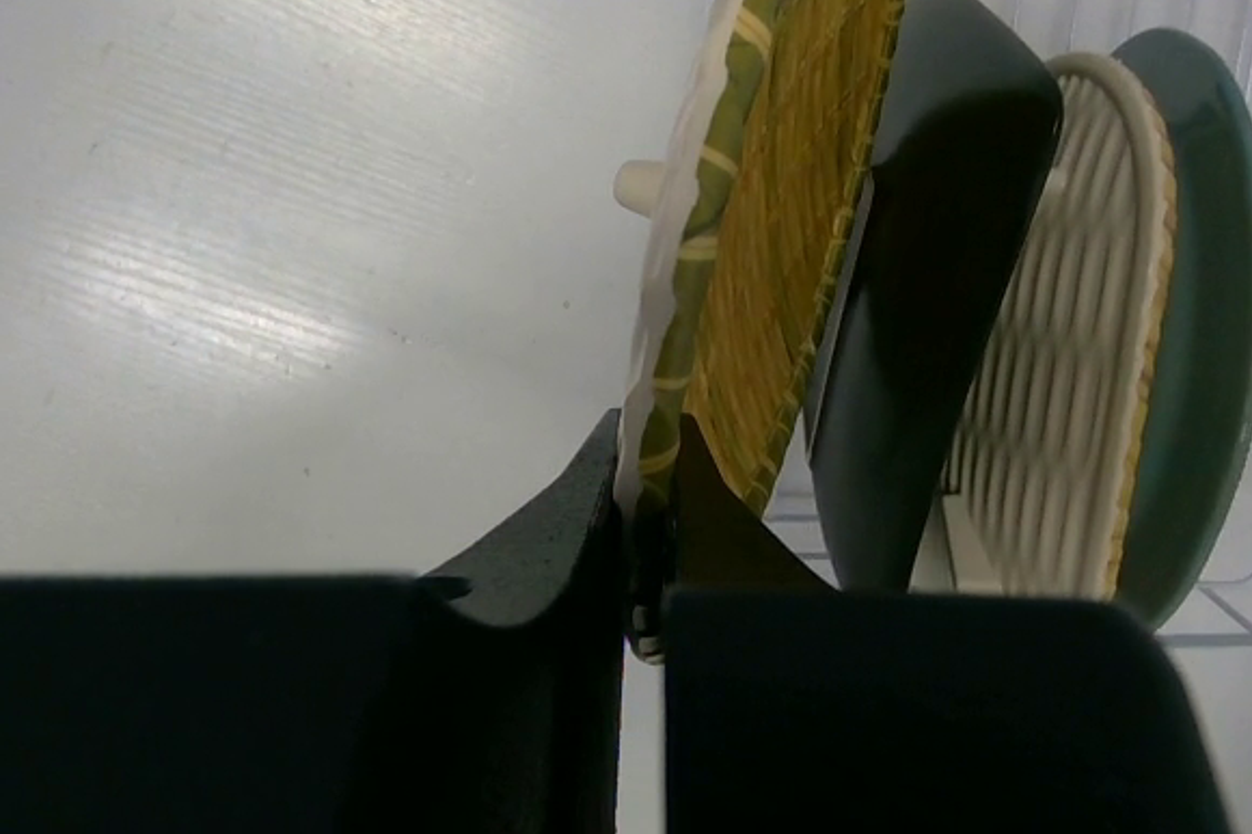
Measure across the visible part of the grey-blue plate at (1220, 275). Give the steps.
Real span ≈ 16.0 cm
Edge pixels: (1191, 37), (1196, 581)
Apparent span = sqrt((1196 - 1191)^2 + (581 - 37)^2) = 544 px
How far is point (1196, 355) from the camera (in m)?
0.216
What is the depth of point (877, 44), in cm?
19.0
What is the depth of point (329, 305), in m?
0.375
